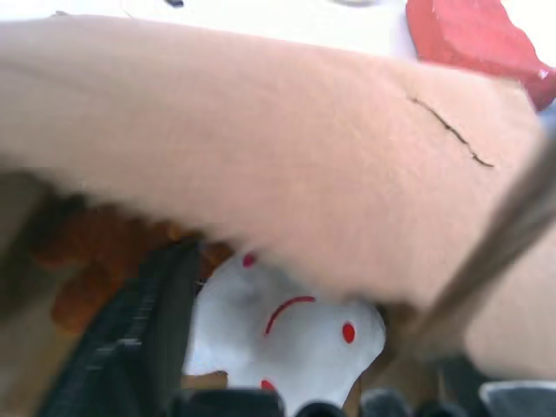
estimated depth of the point at (160, 314) ... 7 cm
estimated depth of the point at (135, 318) ... 6 cm
estimated depth of the point at (71, 287) ... 13 cm
estimated depth of the point at (171, 250) ... 9 cm
